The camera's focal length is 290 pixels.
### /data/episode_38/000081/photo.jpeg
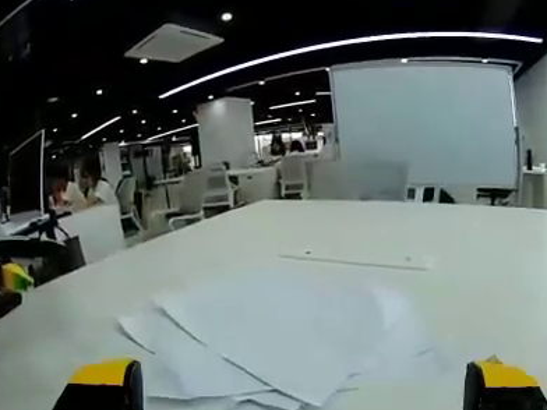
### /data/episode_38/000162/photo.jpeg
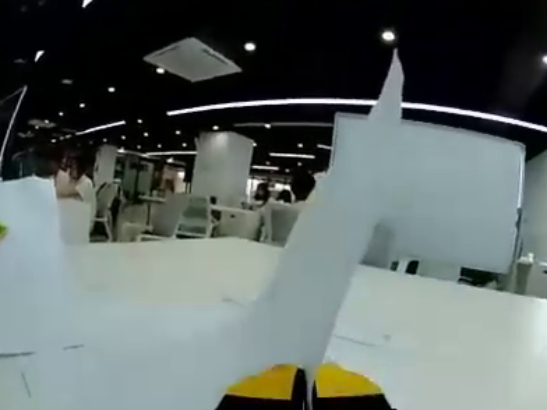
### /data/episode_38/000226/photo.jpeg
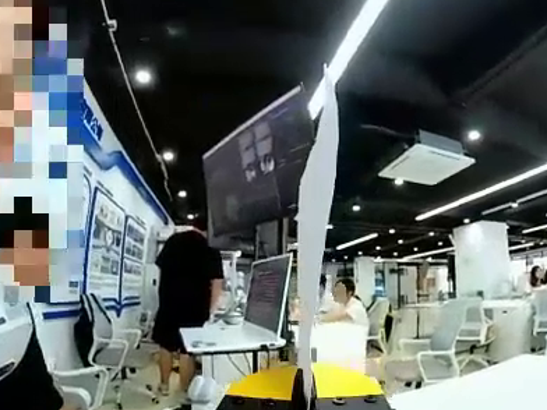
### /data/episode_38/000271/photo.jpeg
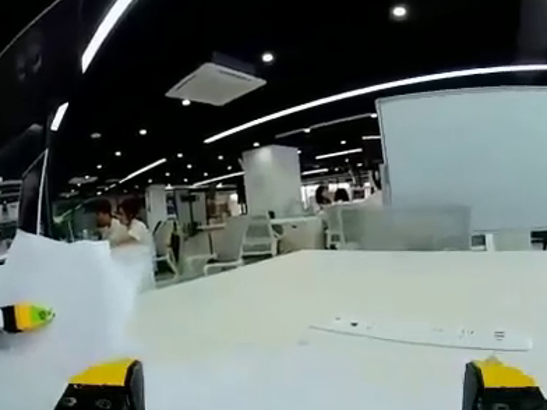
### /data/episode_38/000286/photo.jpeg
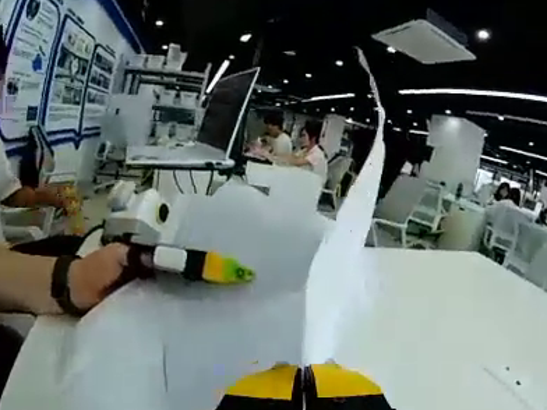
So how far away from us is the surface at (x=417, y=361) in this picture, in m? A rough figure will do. 0.3m
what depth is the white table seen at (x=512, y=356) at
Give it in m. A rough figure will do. 0.3m
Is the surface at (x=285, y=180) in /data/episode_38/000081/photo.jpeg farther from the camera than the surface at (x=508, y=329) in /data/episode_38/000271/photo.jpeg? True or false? True
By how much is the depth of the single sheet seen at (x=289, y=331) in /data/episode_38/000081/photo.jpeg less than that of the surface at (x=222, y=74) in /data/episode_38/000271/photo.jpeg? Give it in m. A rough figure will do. 2.7m
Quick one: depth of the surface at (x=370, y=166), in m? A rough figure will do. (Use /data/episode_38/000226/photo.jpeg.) 3.9m
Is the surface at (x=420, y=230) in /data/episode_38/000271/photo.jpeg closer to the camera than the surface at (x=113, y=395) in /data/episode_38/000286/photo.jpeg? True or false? False
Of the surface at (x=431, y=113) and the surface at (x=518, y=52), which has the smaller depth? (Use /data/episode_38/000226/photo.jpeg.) The surface at (x=518, y=52)
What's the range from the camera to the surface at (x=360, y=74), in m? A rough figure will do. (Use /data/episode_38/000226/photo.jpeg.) 2.4m
